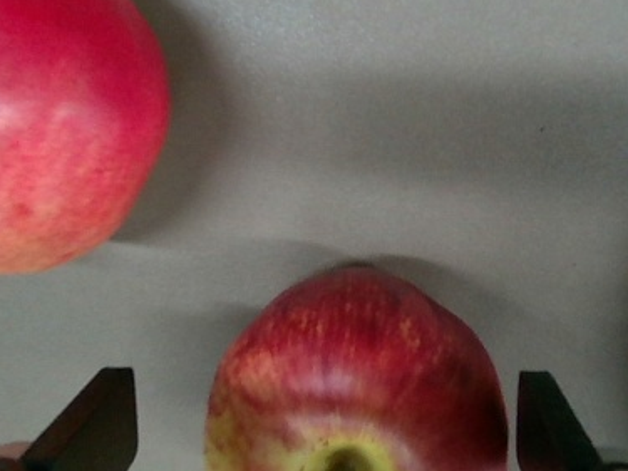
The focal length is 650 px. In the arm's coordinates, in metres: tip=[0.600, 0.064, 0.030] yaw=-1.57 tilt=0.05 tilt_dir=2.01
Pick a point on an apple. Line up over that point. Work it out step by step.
Apple: at (354, 423)
Spot straight below the gripper: (326, 406)
Offset right in the image ≈ 0.009 m
Offset up in the image ≈ 0.010 m (measured in the arm's xy plane; from this camera angle, the point appears below the landing spot)
Image right, in the arm's axes = (cos(yaw), sin(yaw)) = (cos(-1.57), sin(-1.57)) = (0.001, -1.000)
Image up, in the arm's axes = (-sin(yaw), cos(yaw)) = (1.000, 0.001)
Move = offset right * image right + offset up * image up = 0.009 * (0.001, -1.000) + 0.010 * (1.000, 0.001) = (0.010, -0.009) m
Target = tip + move = (0.600, 0.064) + (0.010, -0.009) = (0.610, 0.055) m
Length of the move = sqrt(0.010^2 + (-0.009)^2) = 0.013 m
Lined up before moving (within 0.02 m)? 0.013 < 0.02, so yes
